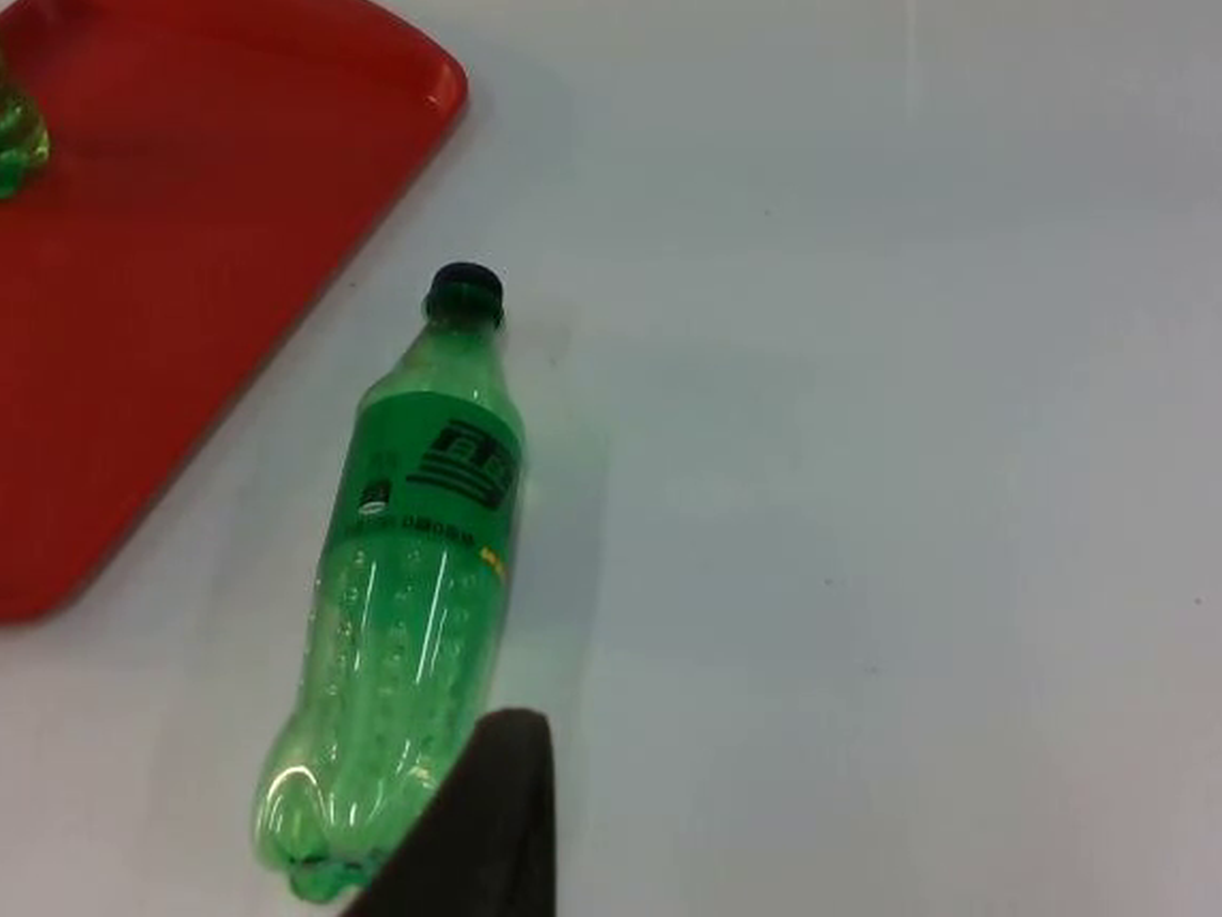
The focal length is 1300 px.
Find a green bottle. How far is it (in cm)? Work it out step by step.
Location: (409, 605)
Endpoints: (319, 563), (503, 612)
Apparent span = √((503 - 319)² + (612 - 563)²) = 190 px
True span ≈ 6.0 cm
Depth = focal length · true span / apparent span = 1300 · 6.0 / 190 = 41.1 cm
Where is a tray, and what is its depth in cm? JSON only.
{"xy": [242, 110], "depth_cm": 64.0}
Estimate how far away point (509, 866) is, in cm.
8.6
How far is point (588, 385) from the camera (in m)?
0.523
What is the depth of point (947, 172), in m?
0.602
